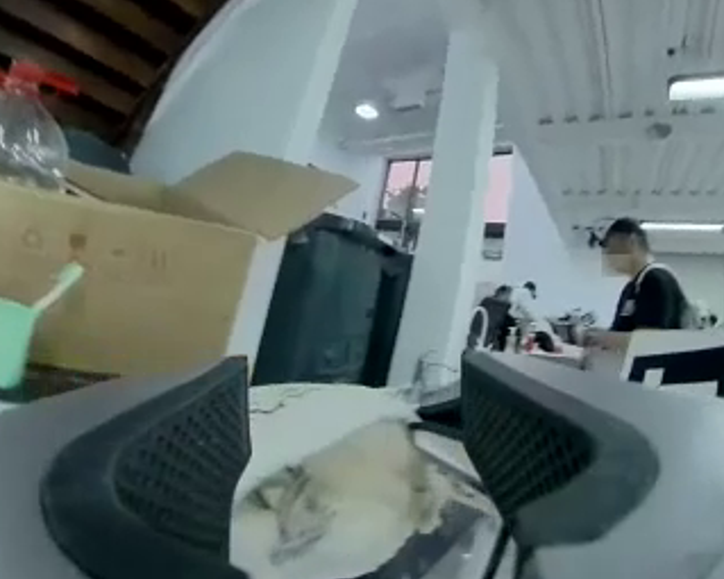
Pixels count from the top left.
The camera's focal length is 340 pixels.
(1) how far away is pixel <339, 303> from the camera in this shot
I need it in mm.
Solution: The camera is 1269mm from pixel <339, 303>.
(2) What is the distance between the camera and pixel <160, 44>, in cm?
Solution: Approximately 137.6cm.
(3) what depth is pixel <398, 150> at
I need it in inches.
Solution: The camera is 252.9in from pixel <398, 150>.
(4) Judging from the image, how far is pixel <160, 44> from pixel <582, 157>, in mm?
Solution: Roughly 4035mm in a straight line.
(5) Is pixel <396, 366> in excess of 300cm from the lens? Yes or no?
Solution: No.
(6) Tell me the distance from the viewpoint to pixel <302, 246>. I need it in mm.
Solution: Close to 1153mm.
